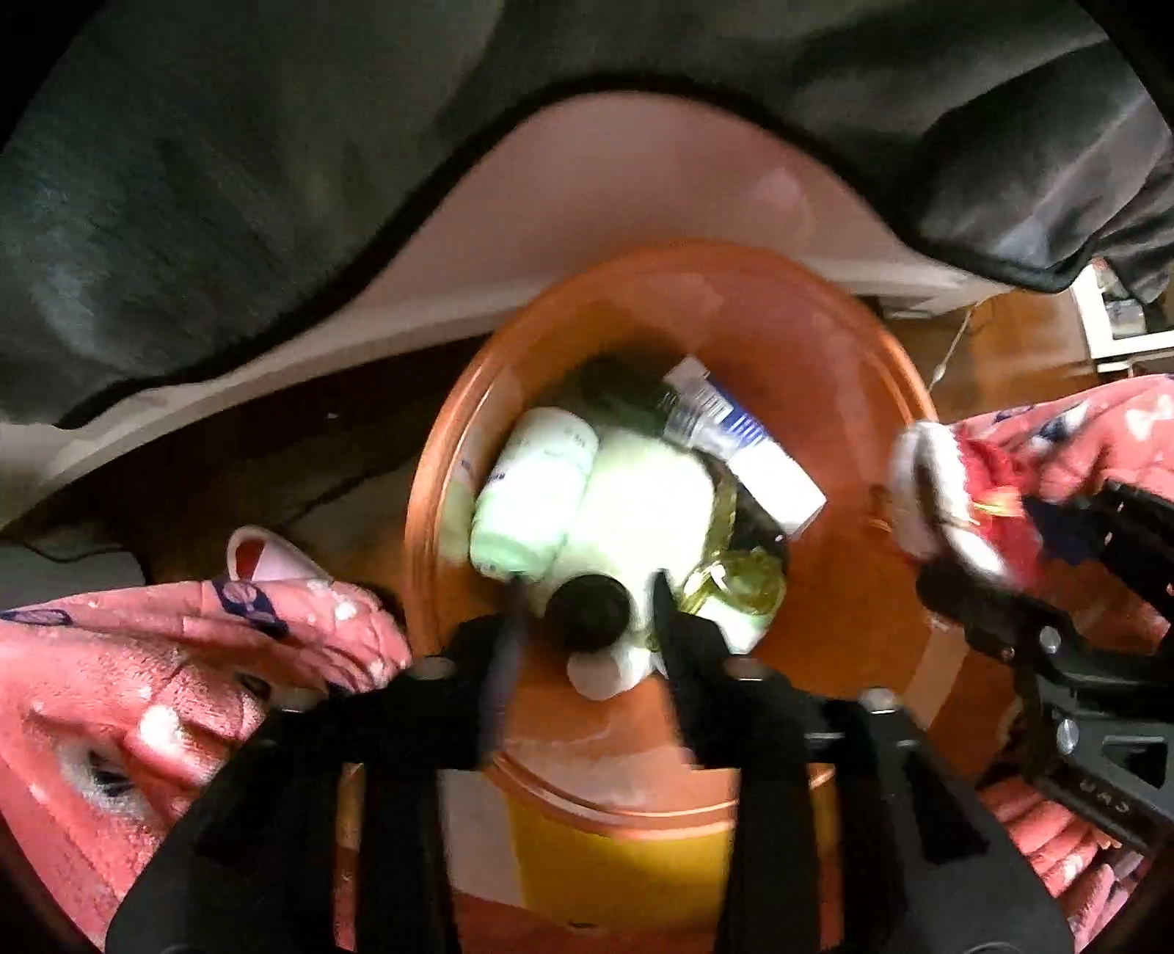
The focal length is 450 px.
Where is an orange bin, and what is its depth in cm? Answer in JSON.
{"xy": [844, 382], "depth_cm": 18.8}
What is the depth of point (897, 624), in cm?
17.8
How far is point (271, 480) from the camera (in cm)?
34.3
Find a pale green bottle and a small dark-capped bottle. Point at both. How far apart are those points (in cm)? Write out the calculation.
Pale green bottle: at (536, 500), depth: about 20.1 cm
Small dark-capped bottle: at (589, 611), depth: about 21.1 cm
Gap across the image: about 5.9 cm
Depth gap = 21.1 - 20.1 = 1.0 cm
Distance = sqrt(gap across the image^2 + depth gap^2) = sqrt(5.9^2 + 1.0^2) = 6.0 cm
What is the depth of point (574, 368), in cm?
22.0
